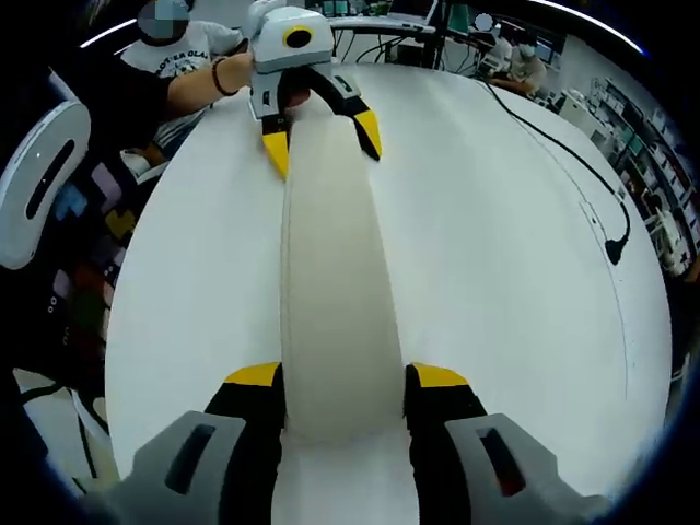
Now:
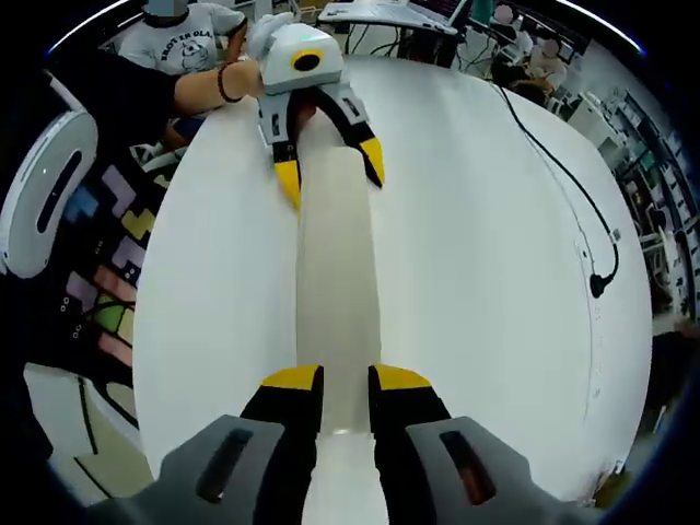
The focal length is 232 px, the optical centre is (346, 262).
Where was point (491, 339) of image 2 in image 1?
[524, 313]
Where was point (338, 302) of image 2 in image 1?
[337, 263]
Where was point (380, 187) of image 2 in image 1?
[377, 160]
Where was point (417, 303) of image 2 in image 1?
[433, 275]
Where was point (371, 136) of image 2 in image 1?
[365, 108]
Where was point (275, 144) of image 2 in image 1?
[264, 118]
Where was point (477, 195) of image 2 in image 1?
[479, 169]
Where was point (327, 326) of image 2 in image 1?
[324, 291]
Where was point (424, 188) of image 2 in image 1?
[424, 163]
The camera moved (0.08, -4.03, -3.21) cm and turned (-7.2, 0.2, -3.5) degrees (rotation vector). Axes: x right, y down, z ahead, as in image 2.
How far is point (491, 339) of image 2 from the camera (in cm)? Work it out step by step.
In image 1: (524, 313)
Lens distortion: too large to triangulate
Depth by eye ~ 17.2 cm
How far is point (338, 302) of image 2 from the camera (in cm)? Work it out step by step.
In image 1: (337, 263)
Lens distortion: small
With the camera's turn undone = (337, 263) rotated by (7.2, -0.2, 3.5) degrees = (337, 233)
Disparity in y = 233 - 302 = -69 px
Pixels from centre = 233 - 262 = -29 px
Depth = (focal length * move down - pixels from centre * move ahead) / disparity = (232 * (-4.03) - (-29) * (-3.21)) / (-69) = (-934.96 - 93.09) / (-69) = -1028.05 / (-69) = 14.9 cm
